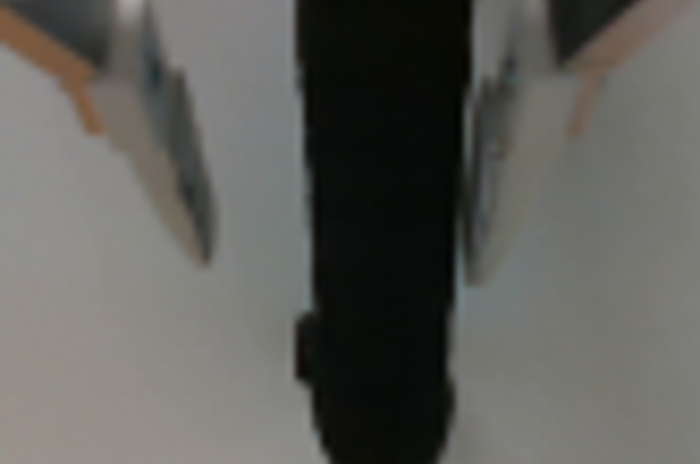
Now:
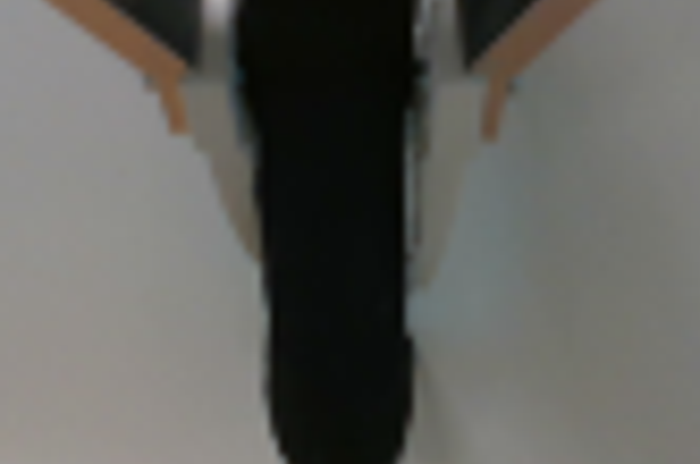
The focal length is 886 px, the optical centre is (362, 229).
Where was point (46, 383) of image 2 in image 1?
out of view
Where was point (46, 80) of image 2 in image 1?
out of view
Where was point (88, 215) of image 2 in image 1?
out of view
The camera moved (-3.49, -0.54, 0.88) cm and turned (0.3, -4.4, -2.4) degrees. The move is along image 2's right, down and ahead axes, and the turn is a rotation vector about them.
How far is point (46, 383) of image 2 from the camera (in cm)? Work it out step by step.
Match in image 1: out of view, so can't triangulate
Depth by eye ≈ 30.2 cm
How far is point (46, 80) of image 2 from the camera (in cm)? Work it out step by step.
Match in image 1: out of view, so can't triangulate
Depth by eye ≈ 24.6 cm
